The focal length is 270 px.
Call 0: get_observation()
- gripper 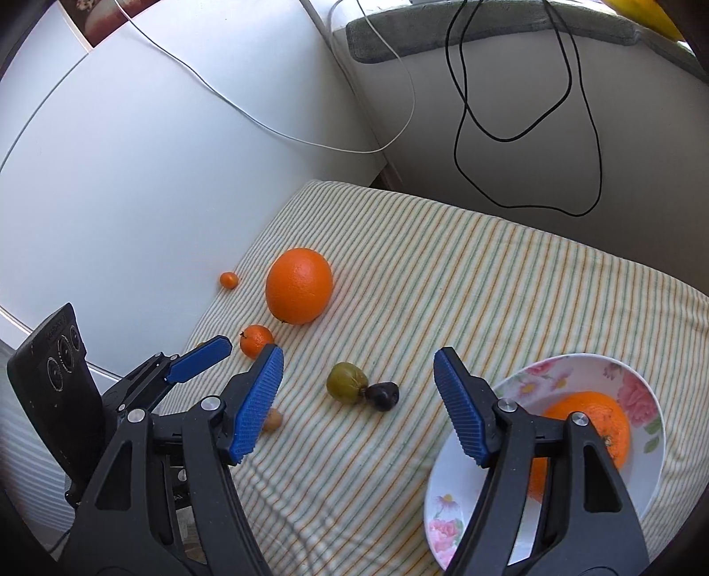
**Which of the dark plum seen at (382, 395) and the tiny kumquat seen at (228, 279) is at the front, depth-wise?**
dark plum

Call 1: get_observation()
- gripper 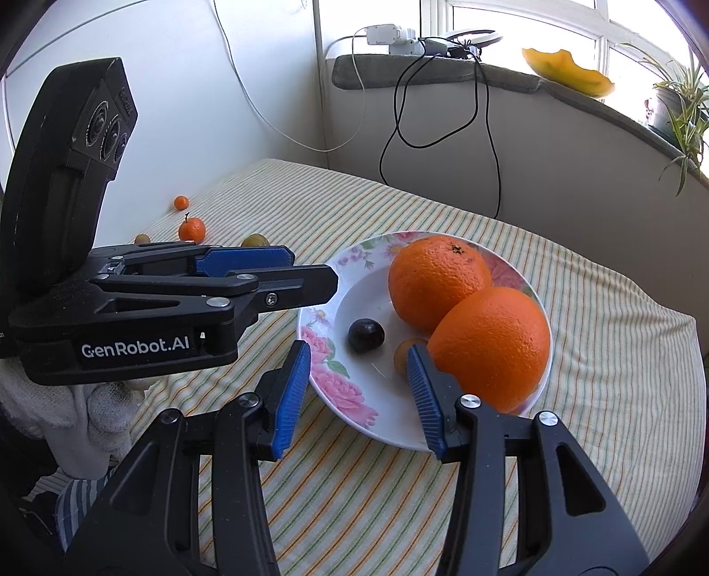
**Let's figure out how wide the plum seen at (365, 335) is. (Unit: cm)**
2.5

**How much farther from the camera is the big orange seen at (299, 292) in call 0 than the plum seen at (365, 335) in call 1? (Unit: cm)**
6.0

